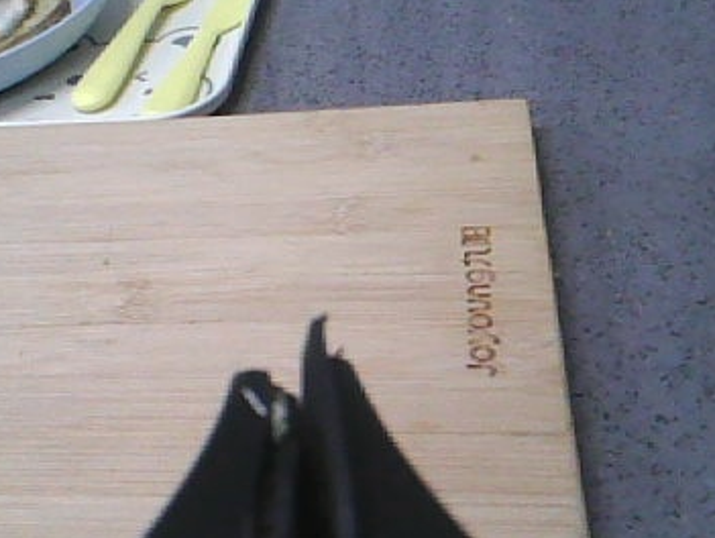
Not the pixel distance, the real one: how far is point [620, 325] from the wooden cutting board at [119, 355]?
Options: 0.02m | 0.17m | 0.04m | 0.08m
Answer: 0.17m
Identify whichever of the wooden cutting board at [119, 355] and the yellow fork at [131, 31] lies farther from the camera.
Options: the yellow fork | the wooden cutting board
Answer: the yellow fork
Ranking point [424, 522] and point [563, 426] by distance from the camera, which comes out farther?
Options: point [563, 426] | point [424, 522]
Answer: point [563, 426]
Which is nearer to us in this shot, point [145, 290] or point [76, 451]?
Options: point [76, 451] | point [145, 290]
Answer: point [76, 451]
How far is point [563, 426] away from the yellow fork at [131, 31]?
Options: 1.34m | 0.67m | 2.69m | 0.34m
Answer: 0.34m
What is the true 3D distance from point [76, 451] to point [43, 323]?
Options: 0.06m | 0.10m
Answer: 0.06m
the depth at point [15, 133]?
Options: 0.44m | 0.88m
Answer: 0.44m
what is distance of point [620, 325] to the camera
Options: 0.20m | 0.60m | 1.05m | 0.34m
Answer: 0.34m
